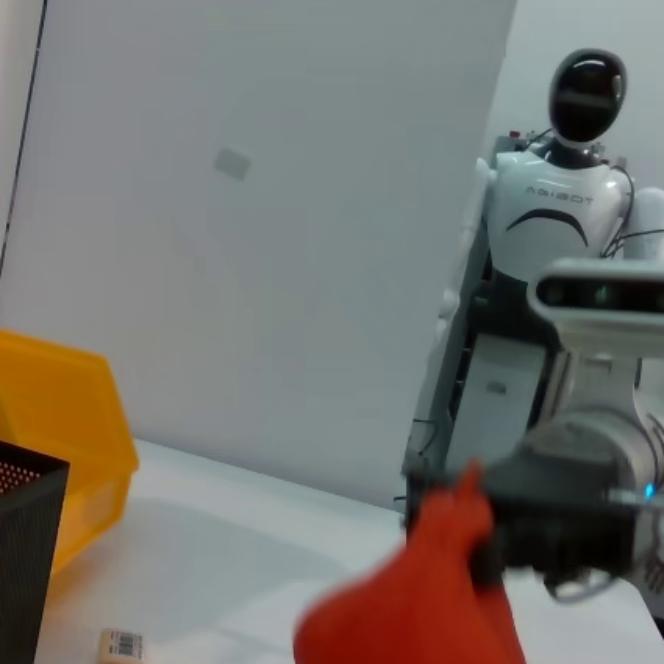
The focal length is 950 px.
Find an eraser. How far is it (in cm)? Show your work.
Location: (121, 649)
Edge pixels: (99, 656), (144, 661)
Size in the image = √((144 − 99)² + (661 − 656)²) = 45 px
True size ≈ 2.1 cm
Depth = focal length × true size / size in the image = 950 × 2.1 / 45 = 44.3 cm
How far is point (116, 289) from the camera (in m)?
0.884
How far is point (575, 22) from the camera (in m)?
2.588
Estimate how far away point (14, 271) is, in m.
0.907
